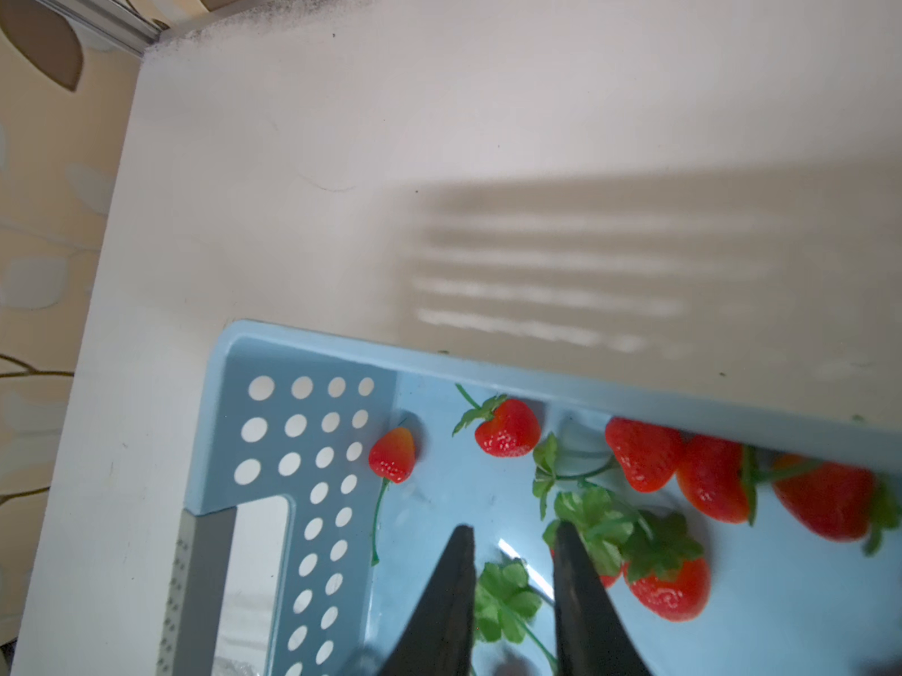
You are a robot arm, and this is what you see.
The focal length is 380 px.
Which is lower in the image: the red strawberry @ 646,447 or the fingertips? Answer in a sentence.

In the image, the fingertips appear lower than the red strawberry @ 646,447.

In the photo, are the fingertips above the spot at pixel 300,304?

No.

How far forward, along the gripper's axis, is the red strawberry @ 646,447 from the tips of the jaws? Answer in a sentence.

The red strawberry @ 646,447 is 3.6 cm ahead.

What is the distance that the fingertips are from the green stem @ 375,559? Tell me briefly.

12.8 cm.

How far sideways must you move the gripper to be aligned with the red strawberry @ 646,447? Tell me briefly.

Probably 4.8 cm right.

